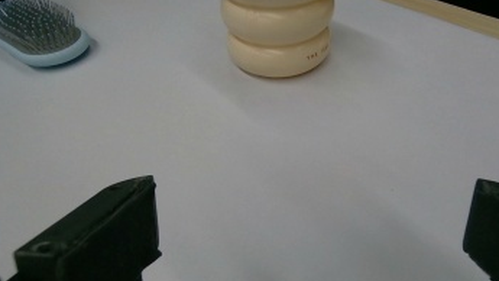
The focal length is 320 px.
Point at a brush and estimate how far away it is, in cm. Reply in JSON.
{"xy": [36, 25], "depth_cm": 34.2}
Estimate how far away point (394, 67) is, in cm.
30.4
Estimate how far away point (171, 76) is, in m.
0.311
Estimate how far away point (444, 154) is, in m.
0.228
